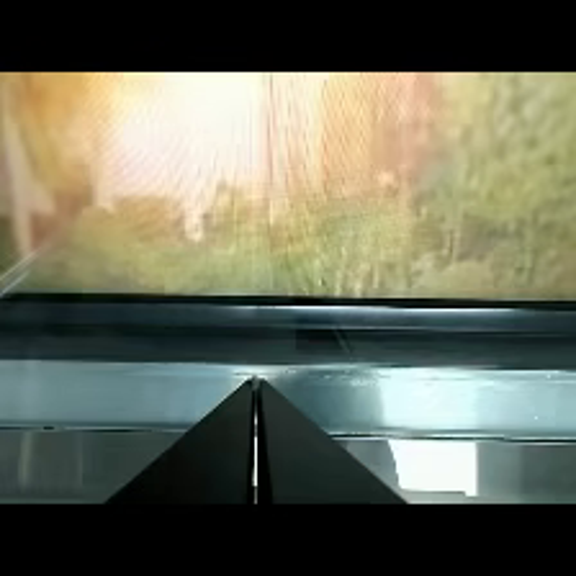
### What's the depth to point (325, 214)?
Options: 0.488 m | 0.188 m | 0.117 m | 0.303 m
0.303 m

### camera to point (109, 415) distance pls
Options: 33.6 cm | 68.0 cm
33.6 cm

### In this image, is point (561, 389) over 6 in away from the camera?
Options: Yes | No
Yes

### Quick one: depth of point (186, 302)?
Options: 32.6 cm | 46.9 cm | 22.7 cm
32.6 cm

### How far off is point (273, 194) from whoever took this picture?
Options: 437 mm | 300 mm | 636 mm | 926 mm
300 mm

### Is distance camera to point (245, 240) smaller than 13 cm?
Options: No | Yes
No

